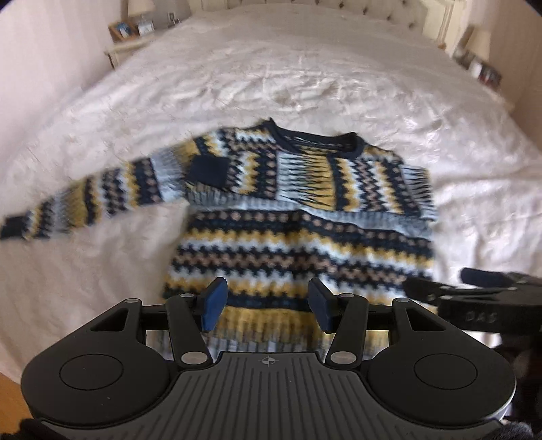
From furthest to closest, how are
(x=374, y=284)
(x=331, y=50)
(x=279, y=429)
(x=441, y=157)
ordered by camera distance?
(x=331, y=50) → (x=441, y=157) → (x=374, y=284) → (x=279, y=429)

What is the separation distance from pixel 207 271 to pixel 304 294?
0.12 meters

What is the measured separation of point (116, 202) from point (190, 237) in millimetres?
156

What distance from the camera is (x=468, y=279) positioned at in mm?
211

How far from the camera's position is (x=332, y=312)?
98 mm

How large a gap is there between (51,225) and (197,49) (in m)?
0.77

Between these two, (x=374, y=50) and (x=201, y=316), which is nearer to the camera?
(x=201, y=316)

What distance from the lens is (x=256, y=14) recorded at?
0.97 metres

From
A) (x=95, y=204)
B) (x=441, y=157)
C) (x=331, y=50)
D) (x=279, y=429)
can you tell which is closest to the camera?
(x=279, y=429)

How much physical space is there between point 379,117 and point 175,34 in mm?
981

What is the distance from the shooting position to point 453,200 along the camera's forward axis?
1.331 ft

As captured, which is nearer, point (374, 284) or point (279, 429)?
point (279, 429)

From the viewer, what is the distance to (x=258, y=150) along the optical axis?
43.4cm

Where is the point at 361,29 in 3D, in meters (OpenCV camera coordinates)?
(0.462, -0.971, 0.902)

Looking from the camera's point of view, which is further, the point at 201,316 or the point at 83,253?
the point at 83,253

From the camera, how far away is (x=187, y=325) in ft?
0.26

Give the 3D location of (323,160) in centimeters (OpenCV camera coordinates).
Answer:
(9.7, -11.6, 42.6)

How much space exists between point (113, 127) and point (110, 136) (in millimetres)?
37

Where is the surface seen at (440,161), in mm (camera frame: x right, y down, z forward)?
(392, -148, 463)

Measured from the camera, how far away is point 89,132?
0.47 meters

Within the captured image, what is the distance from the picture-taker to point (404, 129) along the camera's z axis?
51.1cm

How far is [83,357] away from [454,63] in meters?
1.61

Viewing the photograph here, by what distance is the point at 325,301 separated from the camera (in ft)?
0.34
